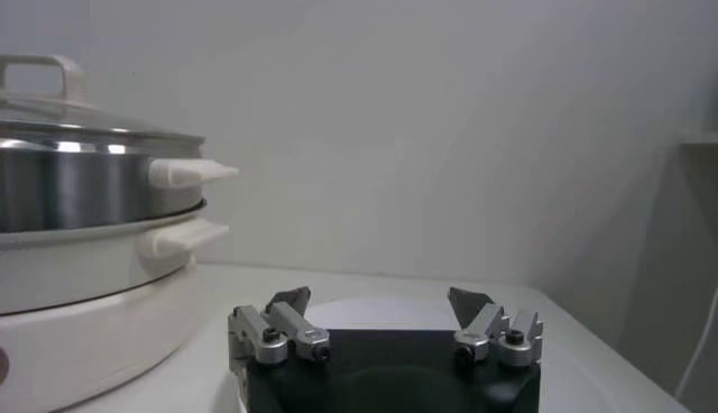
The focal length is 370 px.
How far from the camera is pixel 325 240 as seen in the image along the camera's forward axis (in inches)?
25.87

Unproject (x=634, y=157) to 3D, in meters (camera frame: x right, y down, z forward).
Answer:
(0.460, -0.085, 0.617)

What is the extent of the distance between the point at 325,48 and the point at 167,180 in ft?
1.314

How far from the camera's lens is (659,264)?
0.644 metres

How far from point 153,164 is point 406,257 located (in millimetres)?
452

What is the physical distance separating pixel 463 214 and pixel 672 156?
1.186 ft

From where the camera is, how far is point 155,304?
327 mm

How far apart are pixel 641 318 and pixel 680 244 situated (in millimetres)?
148

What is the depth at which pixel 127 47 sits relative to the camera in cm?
62.0

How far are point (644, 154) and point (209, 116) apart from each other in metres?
0.745

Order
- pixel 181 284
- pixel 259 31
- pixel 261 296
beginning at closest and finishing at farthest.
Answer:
pixel 181 284, pixel 261 296, pixel 259 31

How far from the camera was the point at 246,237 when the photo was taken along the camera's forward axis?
0.661m

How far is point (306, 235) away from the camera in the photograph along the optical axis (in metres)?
0.657

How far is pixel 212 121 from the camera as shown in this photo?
63.3 centimetres

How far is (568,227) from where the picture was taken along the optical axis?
0.640 meters

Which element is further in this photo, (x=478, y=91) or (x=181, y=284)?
(x=478, y=91)

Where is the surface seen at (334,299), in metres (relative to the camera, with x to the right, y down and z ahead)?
(-0.042, 0.135, 0.545)

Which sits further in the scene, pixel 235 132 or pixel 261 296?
pixel 235 132

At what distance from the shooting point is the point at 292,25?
1.980 ft

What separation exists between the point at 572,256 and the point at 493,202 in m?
0.175

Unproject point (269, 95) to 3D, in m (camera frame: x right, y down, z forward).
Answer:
(-0.159, -0.190, 0.623)

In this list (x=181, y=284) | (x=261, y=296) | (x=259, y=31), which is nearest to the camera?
(x=181, y=284)
